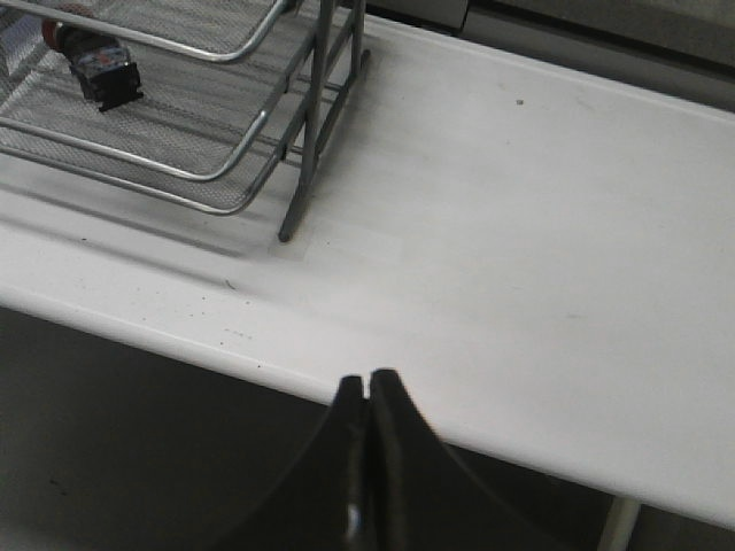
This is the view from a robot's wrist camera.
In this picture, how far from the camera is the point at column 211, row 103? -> 21.2 in
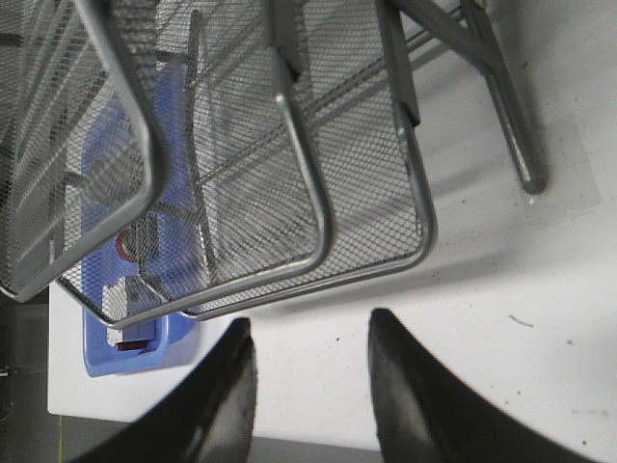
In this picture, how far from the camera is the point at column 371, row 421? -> 10.6 in
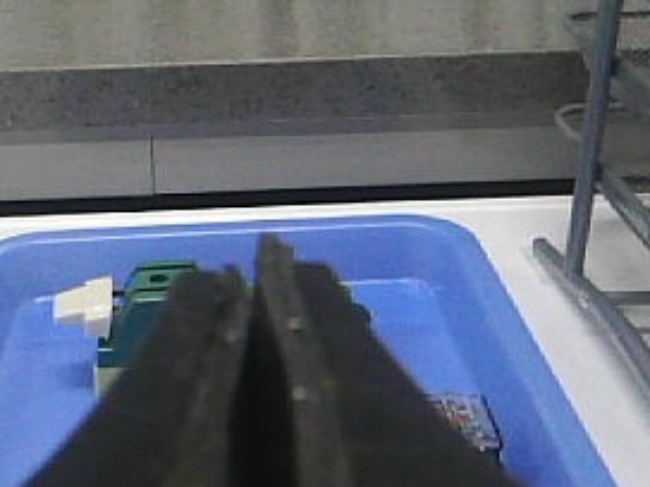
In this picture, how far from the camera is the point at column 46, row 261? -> 24.1 in
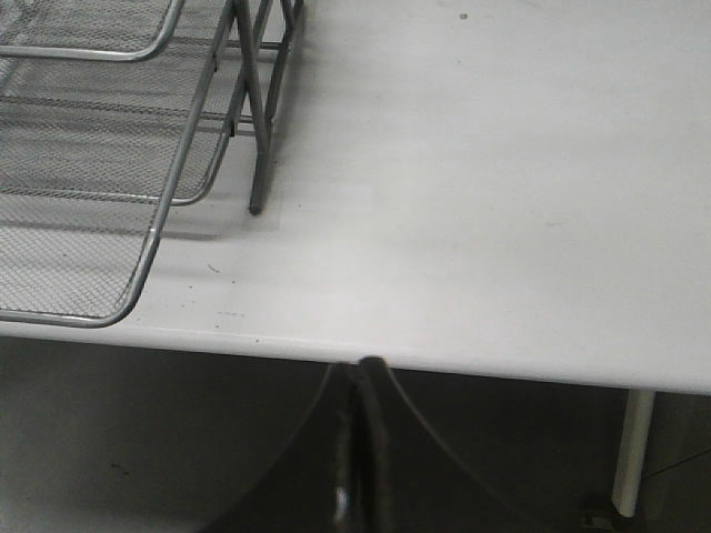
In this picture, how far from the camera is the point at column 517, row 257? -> 16.8 in
